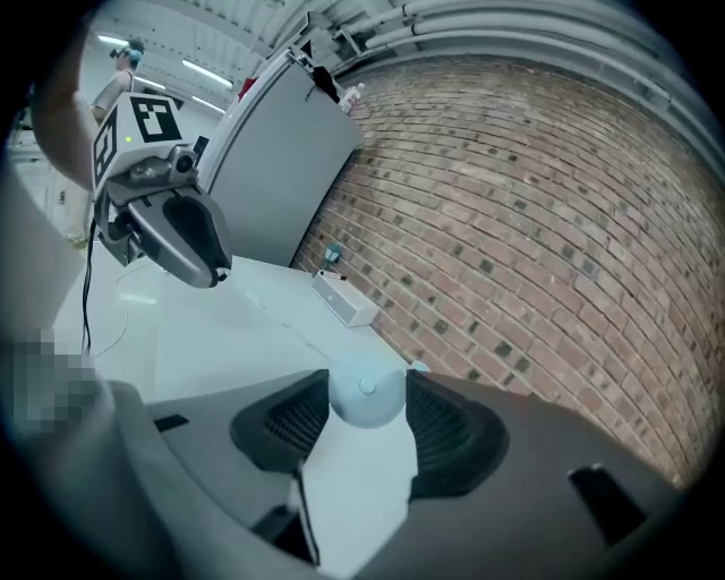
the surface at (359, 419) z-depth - 3.6 inches
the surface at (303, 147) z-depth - 23.2 inches
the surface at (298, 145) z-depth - 22.5 inches
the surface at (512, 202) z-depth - 16.2 inches
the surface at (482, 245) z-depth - 18.3 inches
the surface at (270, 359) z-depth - 11.2 inches
